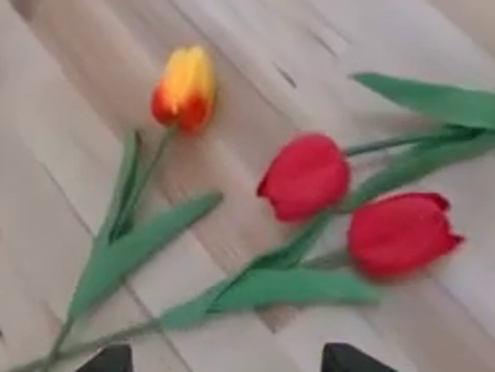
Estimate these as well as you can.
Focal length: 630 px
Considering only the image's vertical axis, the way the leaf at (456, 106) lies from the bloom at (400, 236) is up.
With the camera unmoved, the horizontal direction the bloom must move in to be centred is left.
